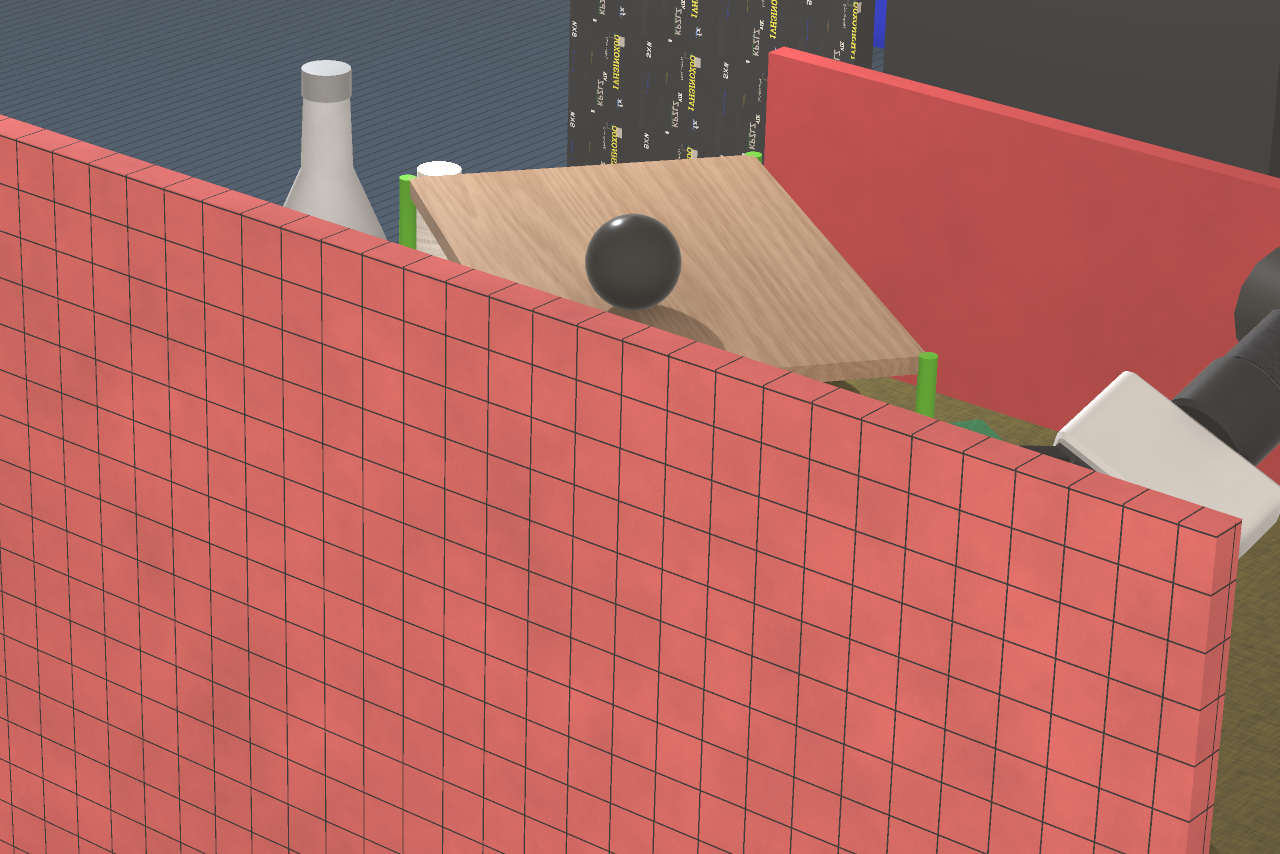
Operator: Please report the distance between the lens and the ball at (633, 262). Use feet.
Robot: 7.2 feet.
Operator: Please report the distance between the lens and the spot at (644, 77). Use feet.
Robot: 16.0 feet.
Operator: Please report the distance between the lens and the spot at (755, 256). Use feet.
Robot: 7.6 feet.
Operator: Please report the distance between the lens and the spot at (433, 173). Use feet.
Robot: 8.4 feet.
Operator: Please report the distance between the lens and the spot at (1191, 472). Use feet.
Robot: 6.6 feet.
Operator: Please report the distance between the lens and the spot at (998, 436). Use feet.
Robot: 8.2 feet.
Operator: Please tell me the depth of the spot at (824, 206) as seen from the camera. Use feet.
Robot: 9.7 feet.
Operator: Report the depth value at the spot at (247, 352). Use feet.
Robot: 6.1 feet.
